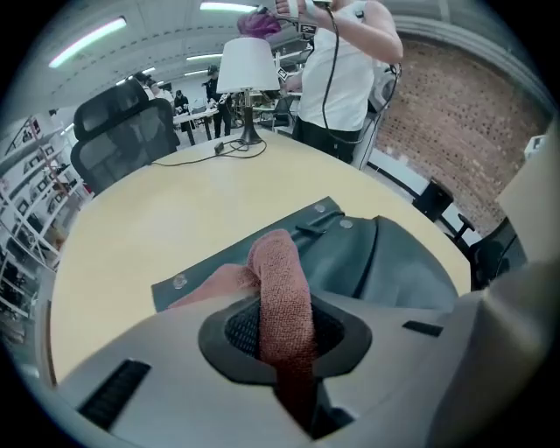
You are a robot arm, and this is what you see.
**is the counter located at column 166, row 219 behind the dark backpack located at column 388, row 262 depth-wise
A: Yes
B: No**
A

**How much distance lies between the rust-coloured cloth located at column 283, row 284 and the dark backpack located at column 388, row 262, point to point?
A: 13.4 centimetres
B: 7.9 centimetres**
A

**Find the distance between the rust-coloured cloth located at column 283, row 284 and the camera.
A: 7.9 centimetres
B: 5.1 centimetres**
A

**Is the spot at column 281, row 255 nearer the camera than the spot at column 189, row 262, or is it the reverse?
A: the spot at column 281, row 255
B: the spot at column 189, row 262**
A

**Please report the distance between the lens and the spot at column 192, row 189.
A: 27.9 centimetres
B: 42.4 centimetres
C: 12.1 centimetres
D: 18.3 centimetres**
A

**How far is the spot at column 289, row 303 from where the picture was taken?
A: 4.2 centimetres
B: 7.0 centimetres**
B

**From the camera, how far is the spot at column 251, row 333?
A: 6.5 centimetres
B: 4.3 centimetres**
A

